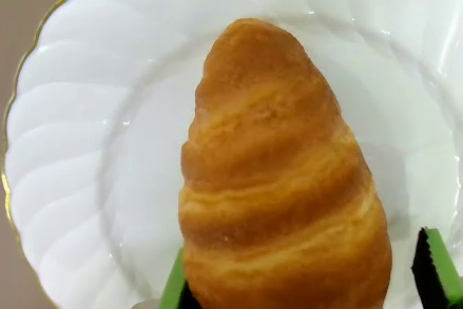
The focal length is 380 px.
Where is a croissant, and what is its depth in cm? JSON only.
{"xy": [287, 252], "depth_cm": 10.0}
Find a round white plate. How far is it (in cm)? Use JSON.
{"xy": [432, 65], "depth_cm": 12.0}
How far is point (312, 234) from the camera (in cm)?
10.0
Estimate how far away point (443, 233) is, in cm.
14.5
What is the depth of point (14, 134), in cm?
11.4
